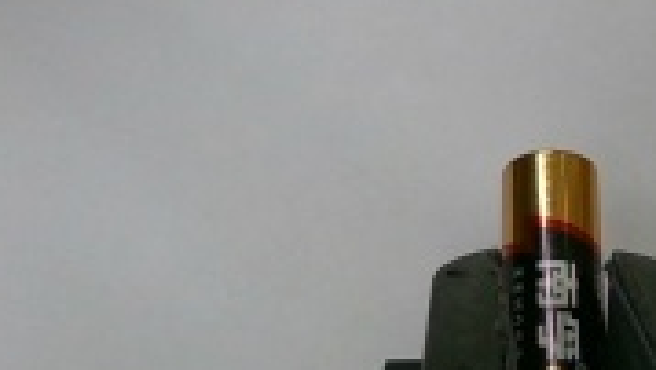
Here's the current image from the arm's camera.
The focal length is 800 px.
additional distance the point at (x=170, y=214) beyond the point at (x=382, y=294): 0.9 inches
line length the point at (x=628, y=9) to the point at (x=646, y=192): 1.6 inches
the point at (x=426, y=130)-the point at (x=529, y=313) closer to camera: the point at (x=529, y=313)
